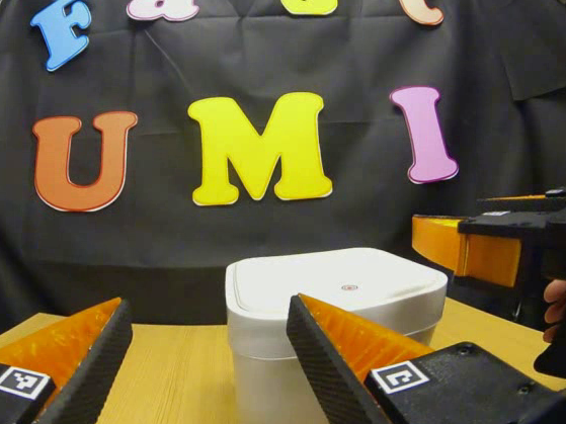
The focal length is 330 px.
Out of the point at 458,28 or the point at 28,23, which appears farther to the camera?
the point at 458,28

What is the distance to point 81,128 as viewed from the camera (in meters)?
0.673

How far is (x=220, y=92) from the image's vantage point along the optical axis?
2.416 ft

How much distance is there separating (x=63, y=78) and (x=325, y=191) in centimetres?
78.0

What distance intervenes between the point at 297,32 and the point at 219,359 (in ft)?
3.005

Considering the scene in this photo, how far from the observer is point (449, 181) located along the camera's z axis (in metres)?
0.815

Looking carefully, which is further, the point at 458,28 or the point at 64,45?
the point at 458,28

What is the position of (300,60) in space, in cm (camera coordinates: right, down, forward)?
(6.3, -45.0, 77.3)

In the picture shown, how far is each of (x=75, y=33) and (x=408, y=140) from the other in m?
1.001

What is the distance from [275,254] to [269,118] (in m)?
0.371

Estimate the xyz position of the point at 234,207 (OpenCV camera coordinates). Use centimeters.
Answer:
(-11.2, -1.0, 74.3)

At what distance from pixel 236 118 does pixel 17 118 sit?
608mm

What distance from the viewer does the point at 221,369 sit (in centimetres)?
52.4

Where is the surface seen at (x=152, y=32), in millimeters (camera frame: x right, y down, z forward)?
(-332, -545, 689)

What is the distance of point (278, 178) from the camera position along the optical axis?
0.769 meters

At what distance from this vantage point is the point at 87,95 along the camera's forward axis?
2.205 ft

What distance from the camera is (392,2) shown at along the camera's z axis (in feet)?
2.580

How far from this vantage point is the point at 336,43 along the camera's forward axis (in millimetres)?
789

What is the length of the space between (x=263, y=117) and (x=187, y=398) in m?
0.696

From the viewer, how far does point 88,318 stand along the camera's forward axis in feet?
0.380
